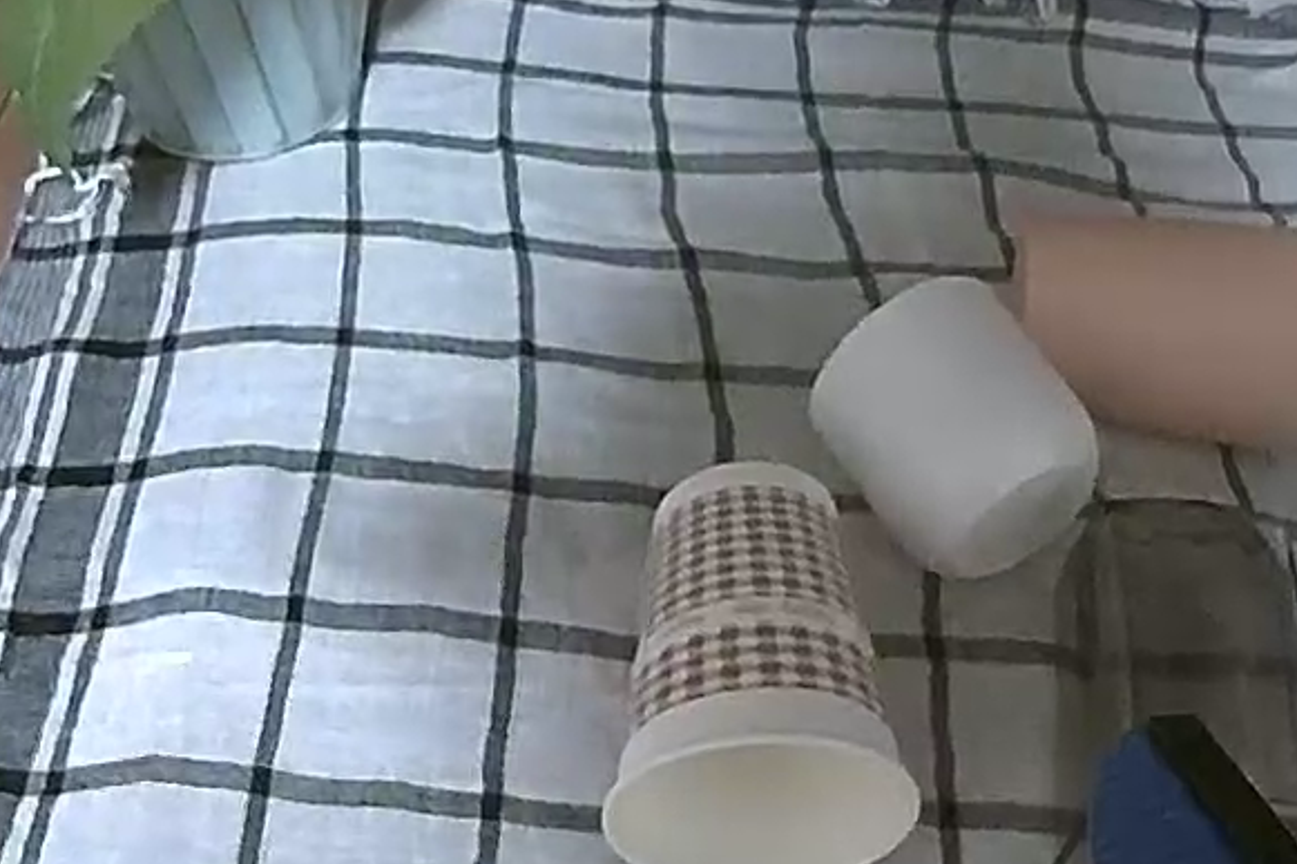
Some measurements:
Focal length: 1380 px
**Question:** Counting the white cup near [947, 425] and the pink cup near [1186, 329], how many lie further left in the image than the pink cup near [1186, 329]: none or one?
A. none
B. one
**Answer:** B

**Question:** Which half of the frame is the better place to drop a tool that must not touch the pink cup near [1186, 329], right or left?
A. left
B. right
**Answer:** A

